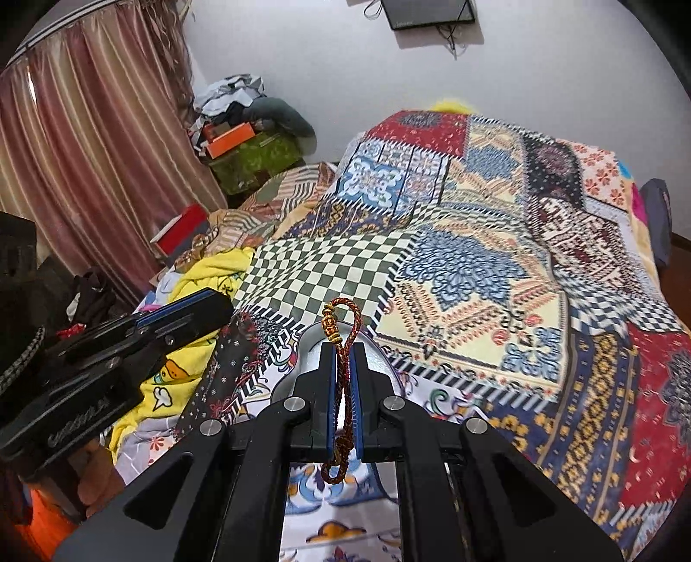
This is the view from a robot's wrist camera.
Query: How do the surface at [201, 370] and the surface at [191, 127] compare, which is closer to the camera?
Result: The surface at [201, 370].
Query: Looking at this photo, what's the depth of the surface at [135, 377]?
Result: 0.07 meters.
Query: The surface at [111, 273] is how far from the camera?
Result: 1.23 meters.
Query: Would the surface at [209, 143] be more than 2 meters from the camera in this shot? Answer yes or no.
Result: No.
Query: Estimate, in the real 3D scene, the distance from the surface at [191, 127] to the surface at [111, 273].
Result: 1.17 meters.
Query: How much distance separates the camera from the surface at [255, 86]?
Result: 1.22 meters.
Query: From the camera, how far is the surface at [343, 142]?
Result: 1.49 meters.
